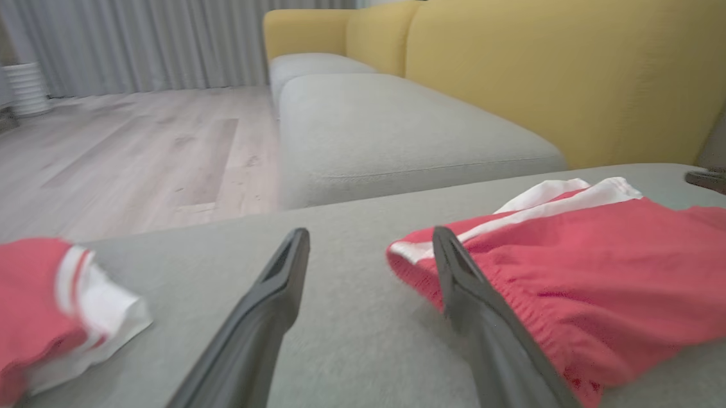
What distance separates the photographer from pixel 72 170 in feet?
4.572

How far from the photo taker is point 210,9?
9.692 feet

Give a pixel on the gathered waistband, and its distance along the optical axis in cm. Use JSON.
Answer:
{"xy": [426, 274], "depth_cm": 17.6}

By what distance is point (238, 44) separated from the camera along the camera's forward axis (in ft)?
10.331

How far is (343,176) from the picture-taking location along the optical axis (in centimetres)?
51.6

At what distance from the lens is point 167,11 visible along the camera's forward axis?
287.4 cm

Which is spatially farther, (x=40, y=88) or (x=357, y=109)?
(x=40, y=88)

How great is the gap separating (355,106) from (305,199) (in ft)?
1.210

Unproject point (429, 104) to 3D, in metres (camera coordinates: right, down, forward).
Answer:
(0.175, -0.259, 0.820)

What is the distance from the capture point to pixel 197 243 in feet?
0.921

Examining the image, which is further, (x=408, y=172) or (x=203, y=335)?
(x=408, y=172)

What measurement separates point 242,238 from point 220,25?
3.503 metres

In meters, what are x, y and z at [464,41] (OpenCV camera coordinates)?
(0.339, -0.545, 1.044)

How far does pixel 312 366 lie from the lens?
0.553 feet

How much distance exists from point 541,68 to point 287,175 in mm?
647

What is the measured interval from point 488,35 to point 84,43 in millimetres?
3583

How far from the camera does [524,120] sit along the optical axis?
0.801 m

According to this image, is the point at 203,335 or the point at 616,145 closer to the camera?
the point at 203,335
